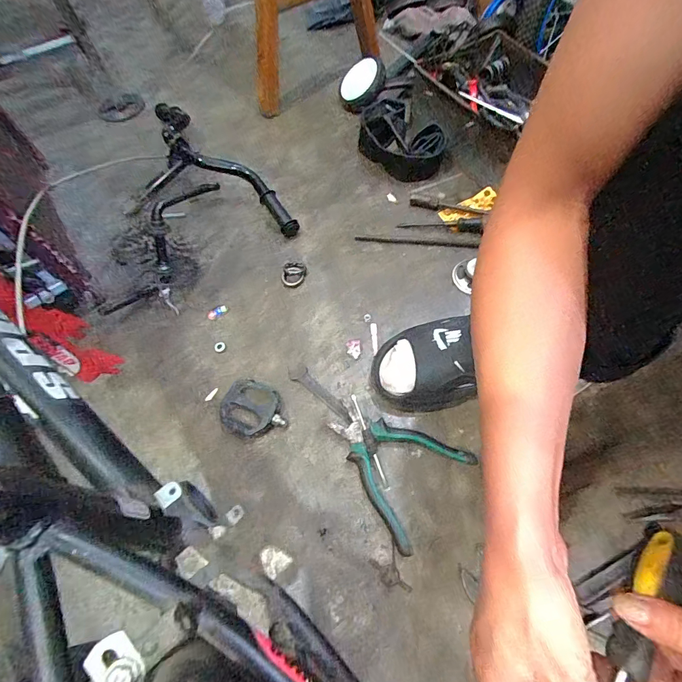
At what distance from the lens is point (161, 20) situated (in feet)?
3.61

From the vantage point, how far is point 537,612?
0.22 m

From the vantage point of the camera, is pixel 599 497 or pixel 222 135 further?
pixel 222 135

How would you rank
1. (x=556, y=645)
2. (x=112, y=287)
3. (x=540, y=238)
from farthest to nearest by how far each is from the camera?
1. (x=112, y=287)
2. (x=540, y=238)
3. (x=556, y=645)

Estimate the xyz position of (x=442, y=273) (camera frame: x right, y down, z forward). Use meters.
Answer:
(0.166, -0.110, 0.625)

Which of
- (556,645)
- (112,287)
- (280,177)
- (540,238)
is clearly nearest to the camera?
(556,645)

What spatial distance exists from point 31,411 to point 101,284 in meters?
0.39

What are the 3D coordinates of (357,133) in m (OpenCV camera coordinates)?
(0.035, -0.433, 0.797)

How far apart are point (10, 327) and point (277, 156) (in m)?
0.61

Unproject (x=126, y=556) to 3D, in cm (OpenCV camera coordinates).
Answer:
(-10.7, 10.8, 19.1)

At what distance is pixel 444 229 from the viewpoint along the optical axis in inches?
26.05

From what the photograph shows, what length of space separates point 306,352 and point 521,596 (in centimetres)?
40.3

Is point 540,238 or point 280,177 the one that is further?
point 280,177

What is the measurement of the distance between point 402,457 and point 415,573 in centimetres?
12.6

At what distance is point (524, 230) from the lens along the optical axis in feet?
0.89

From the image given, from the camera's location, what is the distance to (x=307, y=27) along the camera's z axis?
3.244 feet

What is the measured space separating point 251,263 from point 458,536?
0.51 metres

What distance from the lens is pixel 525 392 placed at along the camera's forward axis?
261mm

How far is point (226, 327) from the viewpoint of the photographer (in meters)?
0.60

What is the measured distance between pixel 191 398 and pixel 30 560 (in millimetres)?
373

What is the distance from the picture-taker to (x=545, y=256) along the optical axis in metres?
0.27

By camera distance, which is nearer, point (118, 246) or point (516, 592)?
point (516, 592)

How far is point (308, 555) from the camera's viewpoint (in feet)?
1.46
